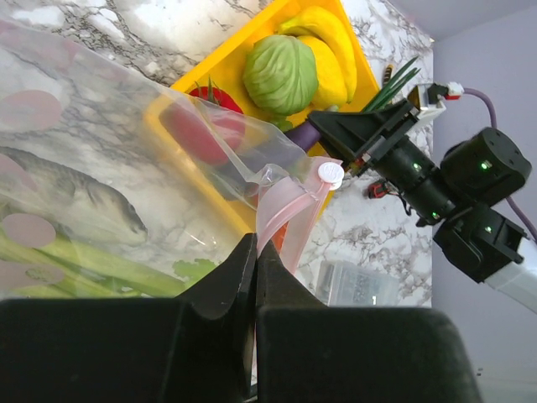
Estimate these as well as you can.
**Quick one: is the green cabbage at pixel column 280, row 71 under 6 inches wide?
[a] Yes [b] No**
a

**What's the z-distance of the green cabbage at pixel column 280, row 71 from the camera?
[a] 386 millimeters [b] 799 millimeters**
a

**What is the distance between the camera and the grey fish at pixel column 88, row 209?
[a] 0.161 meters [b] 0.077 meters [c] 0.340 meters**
c

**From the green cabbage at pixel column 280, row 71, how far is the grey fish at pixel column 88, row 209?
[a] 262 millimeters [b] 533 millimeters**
a

